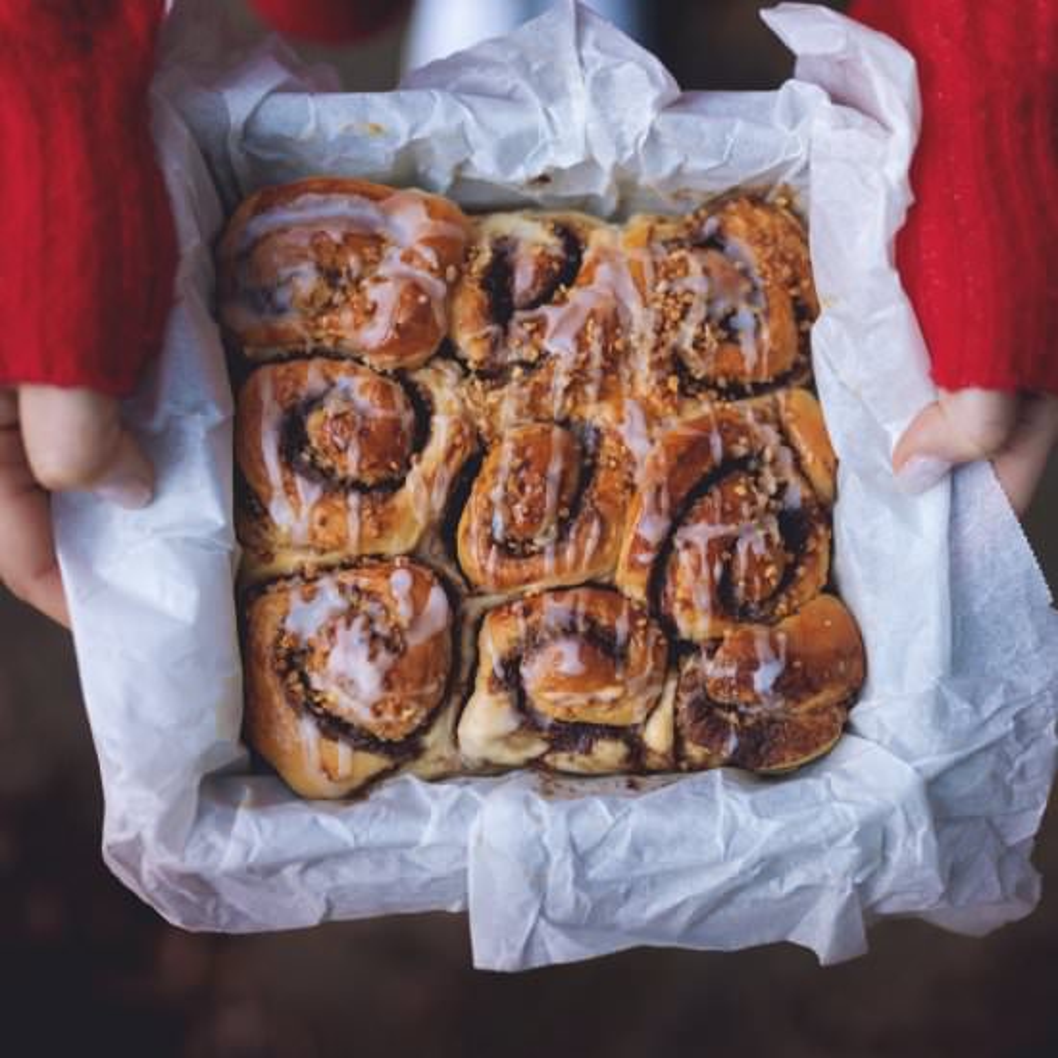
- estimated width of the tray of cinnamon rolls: 9.1 inches
